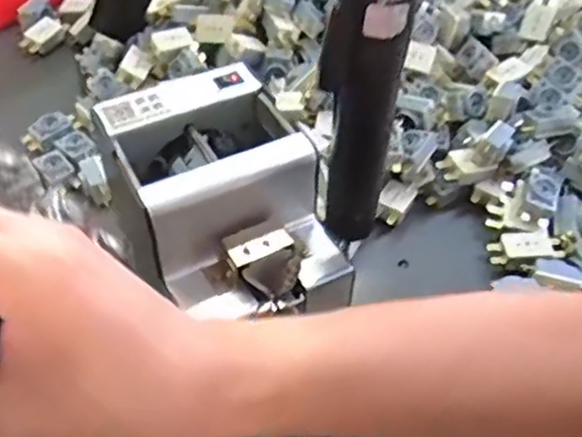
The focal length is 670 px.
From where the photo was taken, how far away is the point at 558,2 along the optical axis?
0.680m

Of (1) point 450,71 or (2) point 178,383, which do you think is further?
(1) point 450,71

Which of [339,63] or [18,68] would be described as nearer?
[339,63]

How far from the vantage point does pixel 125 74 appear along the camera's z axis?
25.39 inches

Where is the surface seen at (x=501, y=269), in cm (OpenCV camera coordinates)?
(17.5, 4.2, 56.1)

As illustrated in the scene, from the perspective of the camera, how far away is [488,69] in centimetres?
64.0

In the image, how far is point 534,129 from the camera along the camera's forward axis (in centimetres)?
59.4

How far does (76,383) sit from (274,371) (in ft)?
0.231

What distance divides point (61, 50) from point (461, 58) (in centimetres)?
45.0

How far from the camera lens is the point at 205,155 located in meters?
0.475

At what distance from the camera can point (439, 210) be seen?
61.0 cm

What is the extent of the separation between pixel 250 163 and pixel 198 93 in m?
0.081

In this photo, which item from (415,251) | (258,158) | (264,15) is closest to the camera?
(258,158)

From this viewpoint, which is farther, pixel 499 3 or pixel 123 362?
pixel 499 3

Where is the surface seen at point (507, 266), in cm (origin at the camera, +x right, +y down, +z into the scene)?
(17.9, 3.9, 55.9)

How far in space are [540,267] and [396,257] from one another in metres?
0.115

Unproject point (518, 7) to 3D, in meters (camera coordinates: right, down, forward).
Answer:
(0.239, -0.223, 0.701)

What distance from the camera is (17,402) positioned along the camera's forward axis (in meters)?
0.203

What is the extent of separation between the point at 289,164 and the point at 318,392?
227mm

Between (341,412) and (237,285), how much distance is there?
208mm

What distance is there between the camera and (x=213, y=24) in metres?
0.654

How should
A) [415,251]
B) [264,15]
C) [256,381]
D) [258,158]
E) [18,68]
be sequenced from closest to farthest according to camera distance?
1. [256,381]
2. [258,158]
3. [415,251]
4. [264,15]
5. [18,68]

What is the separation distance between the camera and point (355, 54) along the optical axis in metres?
0.352
